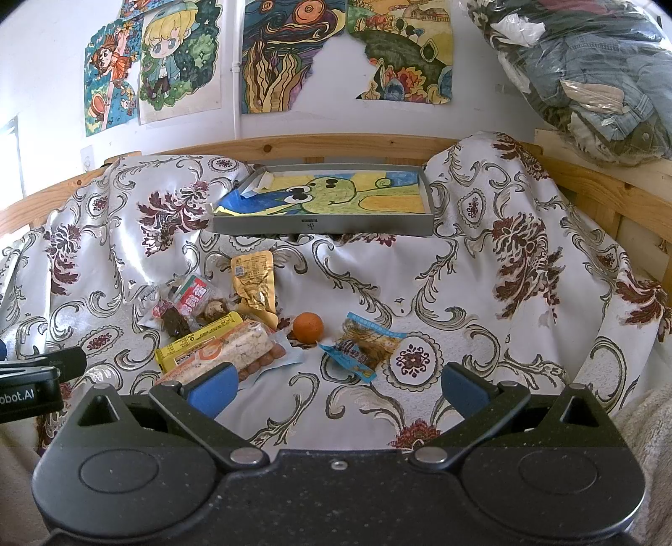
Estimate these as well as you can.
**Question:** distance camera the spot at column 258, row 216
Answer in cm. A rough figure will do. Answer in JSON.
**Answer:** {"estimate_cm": 46}

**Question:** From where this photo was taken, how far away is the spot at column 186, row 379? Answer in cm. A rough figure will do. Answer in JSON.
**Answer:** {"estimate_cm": 24}

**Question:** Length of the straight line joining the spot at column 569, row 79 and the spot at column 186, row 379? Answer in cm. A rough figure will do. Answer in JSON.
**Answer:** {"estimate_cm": 66}

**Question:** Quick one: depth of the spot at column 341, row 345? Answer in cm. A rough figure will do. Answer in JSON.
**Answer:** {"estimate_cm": 31}

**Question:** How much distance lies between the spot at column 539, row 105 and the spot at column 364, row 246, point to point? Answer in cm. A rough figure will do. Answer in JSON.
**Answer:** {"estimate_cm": 47}

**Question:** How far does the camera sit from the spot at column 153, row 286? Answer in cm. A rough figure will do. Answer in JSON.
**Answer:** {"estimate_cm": 39}

